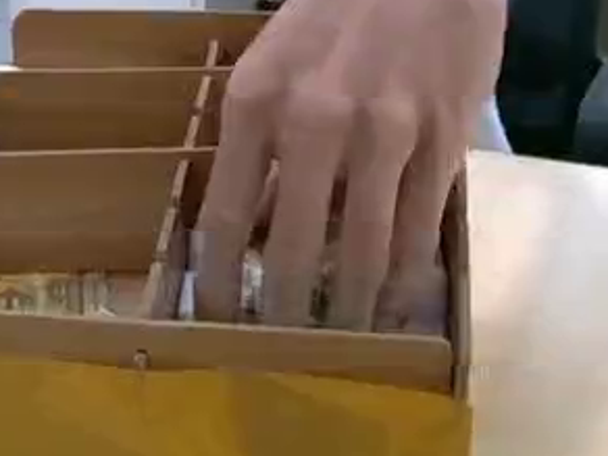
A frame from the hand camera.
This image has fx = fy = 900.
I'm trying to figure out how much farther back the point at x=5, y=238 is than the point at x=230, y=444. Any idea, in centimeters? 8.2 centimeters
distance from the partitioned cardboard box at x=167, y=436 to the point at x=429, y=144, in centimeters? 12.3 centimeters
Is the partitioned cardboard box at x=167, y=436 nearer than 40 centimeters to the camera or not? yes
